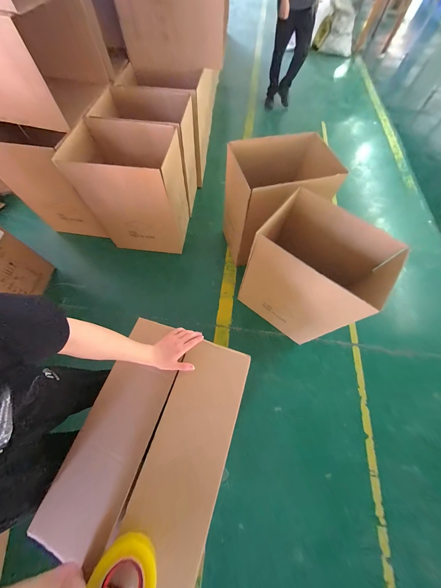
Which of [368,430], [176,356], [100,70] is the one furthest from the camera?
[100,70]

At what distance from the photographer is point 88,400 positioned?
64.7 cm

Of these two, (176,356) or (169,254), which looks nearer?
(176,356)

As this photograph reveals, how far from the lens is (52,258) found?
157.1cm

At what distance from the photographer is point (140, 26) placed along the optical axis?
139.9cm

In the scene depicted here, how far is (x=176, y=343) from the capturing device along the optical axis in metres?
0.572

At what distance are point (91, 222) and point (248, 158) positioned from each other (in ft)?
4.124

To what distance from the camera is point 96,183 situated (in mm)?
1121

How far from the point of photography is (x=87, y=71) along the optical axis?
4.213 ft

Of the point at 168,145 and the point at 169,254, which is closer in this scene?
the point at 168,145

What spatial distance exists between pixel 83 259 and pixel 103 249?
17.4cm

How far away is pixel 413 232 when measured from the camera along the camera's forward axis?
1.923 metres

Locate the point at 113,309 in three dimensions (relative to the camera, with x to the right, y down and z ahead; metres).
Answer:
(-0.855, 0.123, 1.558)

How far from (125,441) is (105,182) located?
4.095 feet

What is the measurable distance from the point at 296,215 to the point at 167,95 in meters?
1.327

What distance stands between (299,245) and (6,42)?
161.3 cm

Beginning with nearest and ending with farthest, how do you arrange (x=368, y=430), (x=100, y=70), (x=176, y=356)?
(x=176, y=356), (x=368, y=430), (x=100, y=70)

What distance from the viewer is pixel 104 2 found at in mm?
1200

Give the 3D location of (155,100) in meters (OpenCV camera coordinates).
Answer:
(-0.485, -1.440, 1.448)

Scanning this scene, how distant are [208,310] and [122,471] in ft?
3.605

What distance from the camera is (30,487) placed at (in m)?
0.448

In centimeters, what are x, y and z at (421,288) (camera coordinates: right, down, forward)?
(180.0, -5.0, 174.2)
